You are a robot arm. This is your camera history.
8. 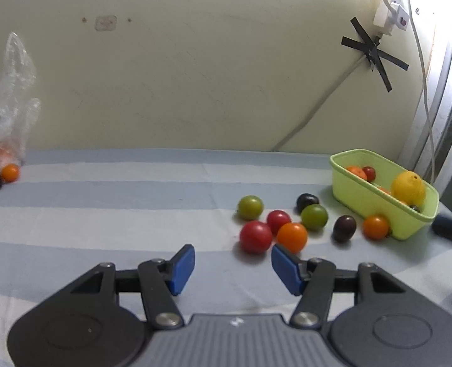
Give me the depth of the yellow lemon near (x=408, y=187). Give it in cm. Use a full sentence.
The image puts the yellow lemon near (x=408, y=187) at a depth of 28.1 cm.
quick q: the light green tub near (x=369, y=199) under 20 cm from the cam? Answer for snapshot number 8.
no
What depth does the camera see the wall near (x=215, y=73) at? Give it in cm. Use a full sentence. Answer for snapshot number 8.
As far as I can tell, the wall near (x=215, y=73) is 35.4 cm from the camera.
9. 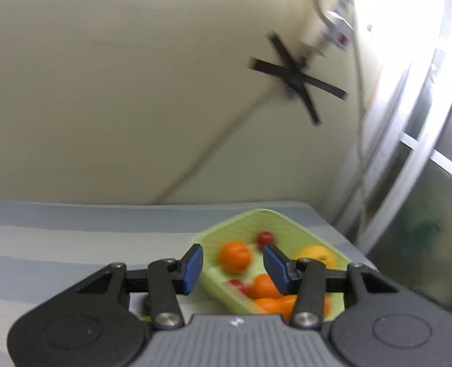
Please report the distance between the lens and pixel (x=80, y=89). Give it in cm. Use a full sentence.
From where the picture was taken, pixel (x=80, y=89) is about 24.1 cm away.
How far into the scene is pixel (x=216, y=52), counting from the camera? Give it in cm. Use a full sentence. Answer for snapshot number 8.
Looking through the camera, pixel (x=216, y=52) is about 33.5 cm away.
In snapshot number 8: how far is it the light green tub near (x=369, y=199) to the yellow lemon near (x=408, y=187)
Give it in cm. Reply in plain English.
Straight-line distance, the light green tub near (x=369, y=199) to the yellow lemon near (x=408, y=187): 10.5 cm.
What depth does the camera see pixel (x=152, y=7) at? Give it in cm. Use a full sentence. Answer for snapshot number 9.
Measured from the camera, pixel (x=152, y=7) is 22.1 cm away.
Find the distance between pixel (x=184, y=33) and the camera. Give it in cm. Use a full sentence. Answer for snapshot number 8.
Relative to the camera, pixel (x=184, y=33) sits at a depth of 30.5 cm.
